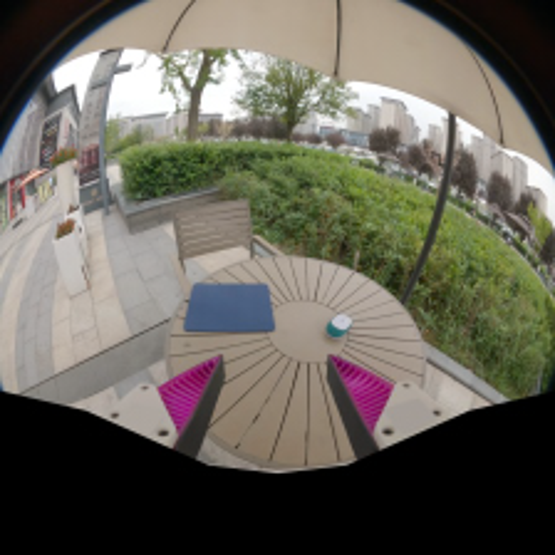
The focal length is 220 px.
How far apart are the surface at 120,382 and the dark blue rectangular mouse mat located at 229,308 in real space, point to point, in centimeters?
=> My estimate is 107.5cm.
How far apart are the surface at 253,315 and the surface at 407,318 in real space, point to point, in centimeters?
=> My estimate is 53.5cm.
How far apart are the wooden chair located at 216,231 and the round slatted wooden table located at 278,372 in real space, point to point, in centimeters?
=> My estimate is 93.8cm.
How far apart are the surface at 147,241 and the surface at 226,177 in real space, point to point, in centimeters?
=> My estimate is 143.7cm.
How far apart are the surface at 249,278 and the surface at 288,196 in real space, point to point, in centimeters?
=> My estimate is 208.3cm.
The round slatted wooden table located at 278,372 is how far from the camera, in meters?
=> That's 0.484m.
